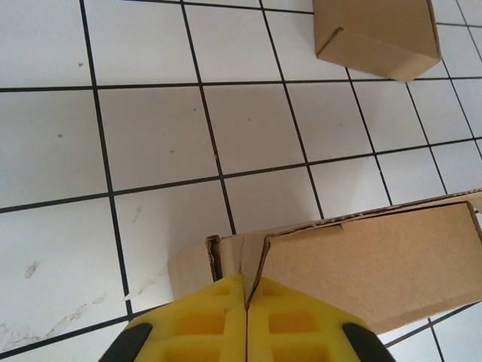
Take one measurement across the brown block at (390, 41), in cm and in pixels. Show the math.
True size ≈ 16.2 cm
Opposite edges: (314, 41), (439, 41)
Size in pixels = 439 - 314 = 125 px
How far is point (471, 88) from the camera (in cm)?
46.8
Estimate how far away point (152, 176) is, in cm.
26.6
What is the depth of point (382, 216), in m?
0.143
